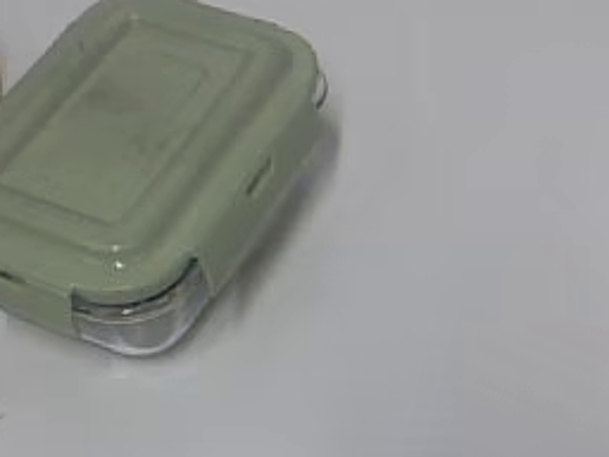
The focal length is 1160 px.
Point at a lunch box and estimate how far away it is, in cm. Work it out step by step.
Pixel: (134, 163)
Edge pixels: (10, 312), (260, 19)
Apparent span = sqrt((260 - 10)^2 + (312 - 19)^2) = 385 px
Physical span ≈ 14.3 cm
Depth = focal length * physical span / apparent span = 1160 * 14.3 / 385 = 43.1 cm
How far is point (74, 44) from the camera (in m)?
0.43
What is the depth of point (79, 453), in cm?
39.7
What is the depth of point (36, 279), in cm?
37.2
